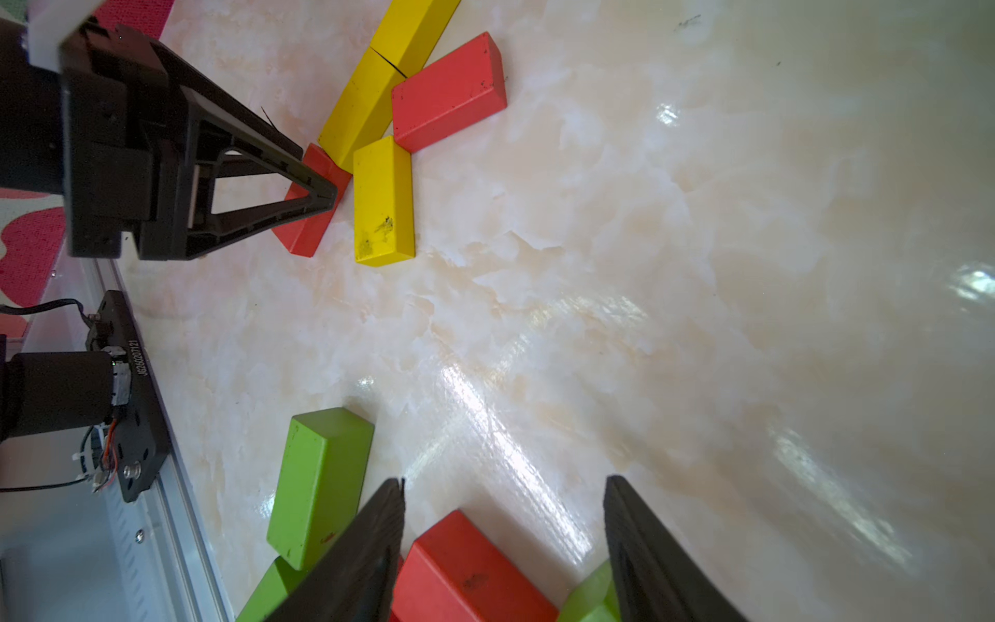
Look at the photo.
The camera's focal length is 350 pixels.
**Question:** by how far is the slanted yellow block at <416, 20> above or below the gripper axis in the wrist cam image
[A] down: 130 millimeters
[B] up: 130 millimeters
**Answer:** B

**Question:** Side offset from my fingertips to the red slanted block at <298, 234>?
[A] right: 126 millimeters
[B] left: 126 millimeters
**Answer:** B

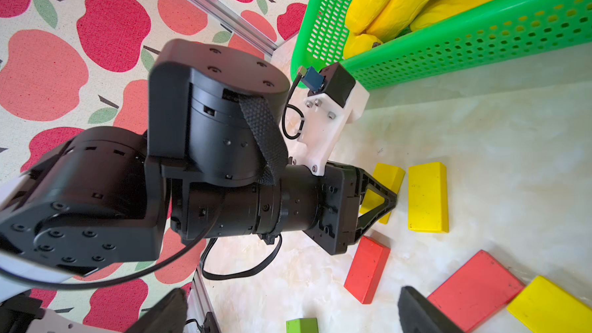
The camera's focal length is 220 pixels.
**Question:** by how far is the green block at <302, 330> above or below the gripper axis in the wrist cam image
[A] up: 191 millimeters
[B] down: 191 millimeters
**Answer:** B

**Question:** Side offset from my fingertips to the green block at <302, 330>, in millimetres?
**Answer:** Right: 14 millimeters.

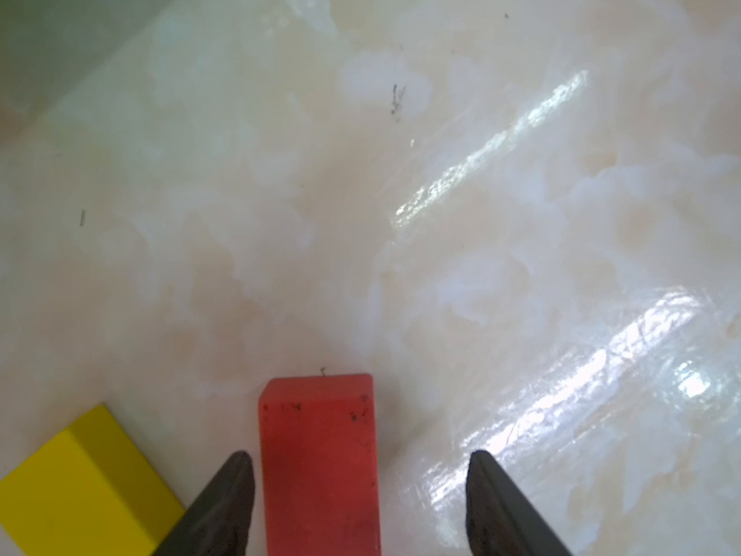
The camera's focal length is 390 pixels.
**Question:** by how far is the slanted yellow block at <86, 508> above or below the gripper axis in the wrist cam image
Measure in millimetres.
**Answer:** Down: 14 millimeters.

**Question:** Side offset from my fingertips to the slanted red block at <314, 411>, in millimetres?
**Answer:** Left: 13 millimeters.

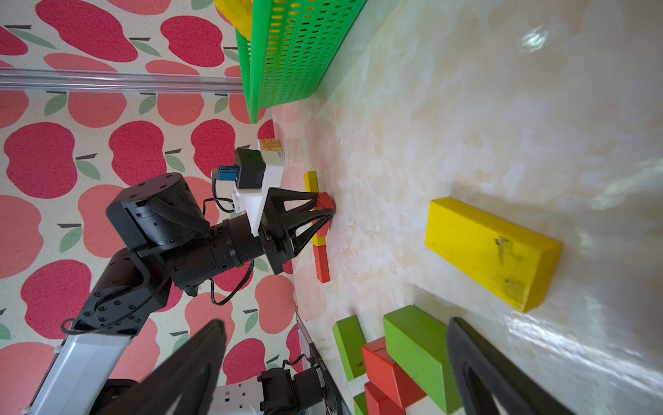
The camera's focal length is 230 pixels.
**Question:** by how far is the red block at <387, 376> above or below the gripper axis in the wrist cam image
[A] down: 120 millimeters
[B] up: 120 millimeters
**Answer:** A

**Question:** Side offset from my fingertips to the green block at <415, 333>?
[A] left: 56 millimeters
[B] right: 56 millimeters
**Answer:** B

